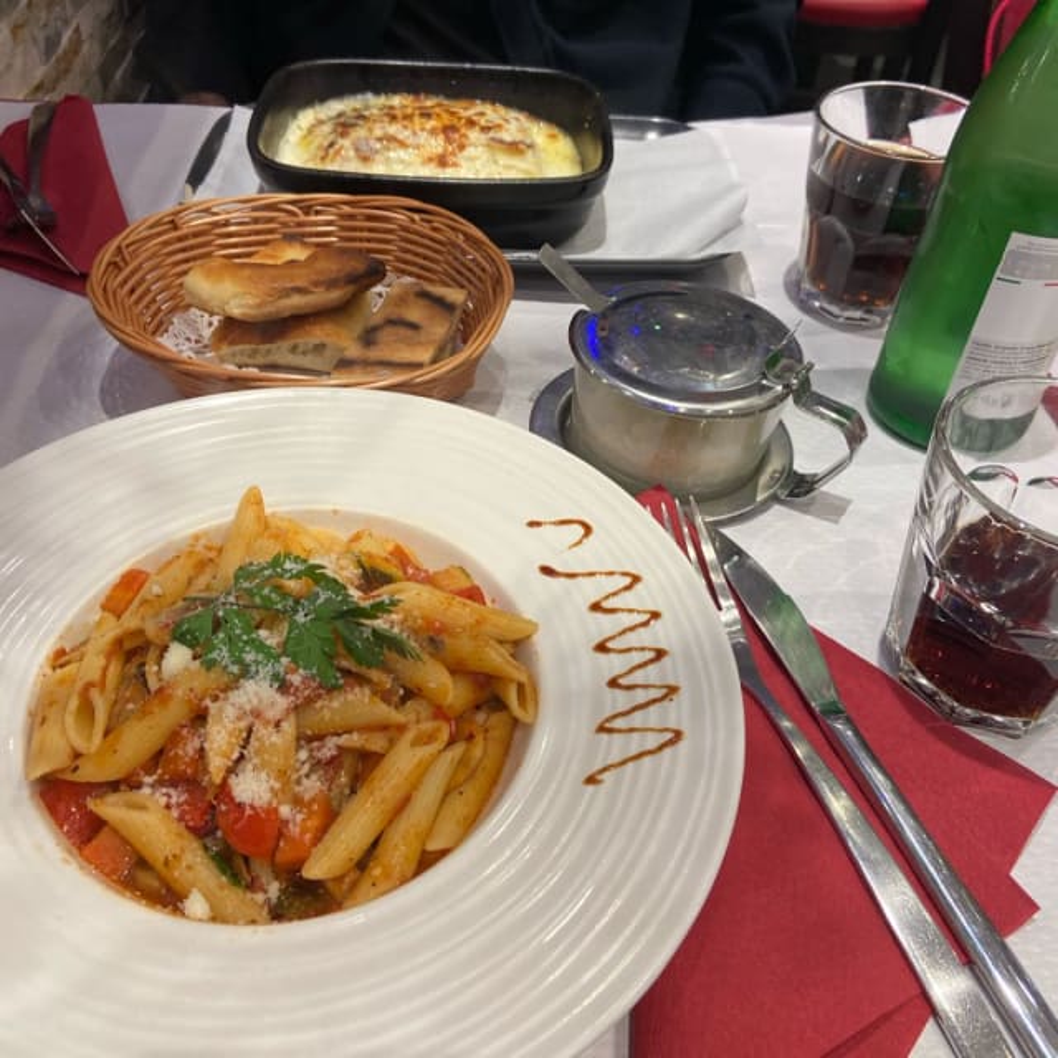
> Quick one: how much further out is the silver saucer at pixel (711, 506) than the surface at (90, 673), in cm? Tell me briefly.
By about 11.3 cm.
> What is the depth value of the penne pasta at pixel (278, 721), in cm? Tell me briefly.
51.8 cm.
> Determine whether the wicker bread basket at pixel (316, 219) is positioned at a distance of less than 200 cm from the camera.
Yes.
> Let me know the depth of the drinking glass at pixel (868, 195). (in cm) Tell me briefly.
Close to 71.0 cm.
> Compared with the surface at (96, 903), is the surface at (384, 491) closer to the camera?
No.
